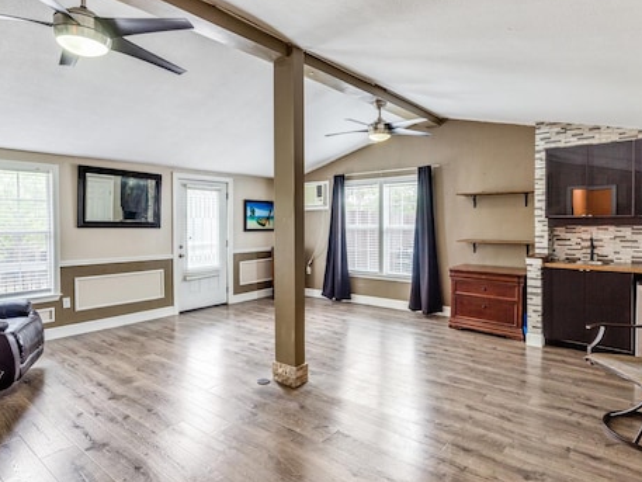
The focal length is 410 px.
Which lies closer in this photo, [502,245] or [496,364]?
[496,364]

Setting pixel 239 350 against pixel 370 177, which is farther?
pixel 370 177

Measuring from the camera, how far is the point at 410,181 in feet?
19.9

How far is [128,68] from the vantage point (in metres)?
3.33

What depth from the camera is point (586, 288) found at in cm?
416

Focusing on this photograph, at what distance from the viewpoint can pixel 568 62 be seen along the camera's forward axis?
2422 mm

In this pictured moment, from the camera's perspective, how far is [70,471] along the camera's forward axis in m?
2.28

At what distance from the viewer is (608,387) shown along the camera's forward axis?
331cm

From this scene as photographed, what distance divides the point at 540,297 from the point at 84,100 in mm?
5022

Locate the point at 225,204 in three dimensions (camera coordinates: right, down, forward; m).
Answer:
(-1.57, -0.61, 6.65)

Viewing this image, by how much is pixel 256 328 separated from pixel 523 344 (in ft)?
10.3

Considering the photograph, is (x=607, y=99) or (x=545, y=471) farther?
(x=607, y=99)

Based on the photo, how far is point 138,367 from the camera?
12.7ft

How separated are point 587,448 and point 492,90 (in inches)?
106

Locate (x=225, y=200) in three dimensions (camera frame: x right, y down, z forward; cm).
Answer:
(-157, -68, 665)

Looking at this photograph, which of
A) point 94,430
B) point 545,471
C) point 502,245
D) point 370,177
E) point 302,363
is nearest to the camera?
point 545,471

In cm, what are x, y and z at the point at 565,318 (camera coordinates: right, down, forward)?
(258, 81, 429)

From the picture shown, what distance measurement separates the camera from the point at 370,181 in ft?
21.2

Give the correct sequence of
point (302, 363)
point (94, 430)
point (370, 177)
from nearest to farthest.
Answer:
point (94, 430) < point (302, 363) < point (370, 177)

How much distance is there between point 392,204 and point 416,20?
419 centimetres

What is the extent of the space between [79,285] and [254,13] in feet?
13.4

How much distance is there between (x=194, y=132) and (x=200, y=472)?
3.70 m

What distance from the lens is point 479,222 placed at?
18.0 ft
